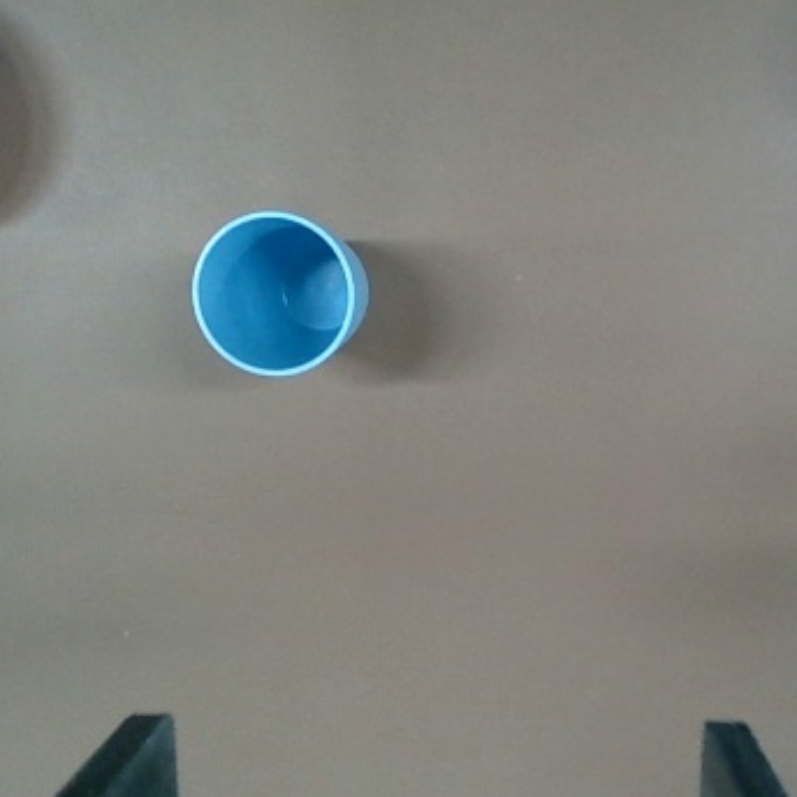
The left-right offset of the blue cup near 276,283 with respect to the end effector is 12cm left.
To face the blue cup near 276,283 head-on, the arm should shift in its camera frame up.
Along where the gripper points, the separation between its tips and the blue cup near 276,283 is 37cm.
